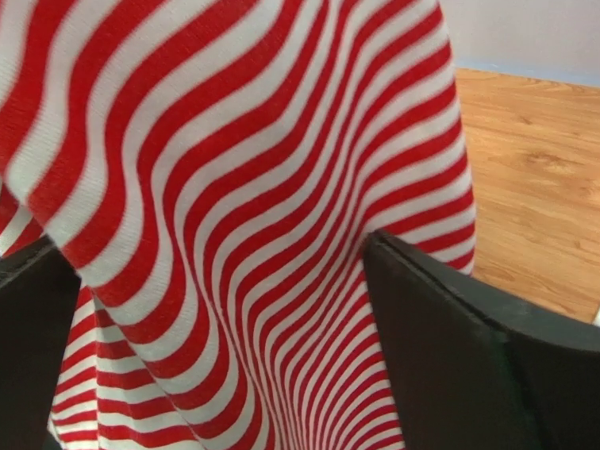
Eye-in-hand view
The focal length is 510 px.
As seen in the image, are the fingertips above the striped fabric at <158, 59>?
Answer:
No.
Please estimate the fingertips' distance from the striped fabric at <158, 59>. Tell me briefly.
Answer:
Something like 6.7 cm.
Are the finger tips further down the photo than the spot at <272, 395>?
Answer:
No.
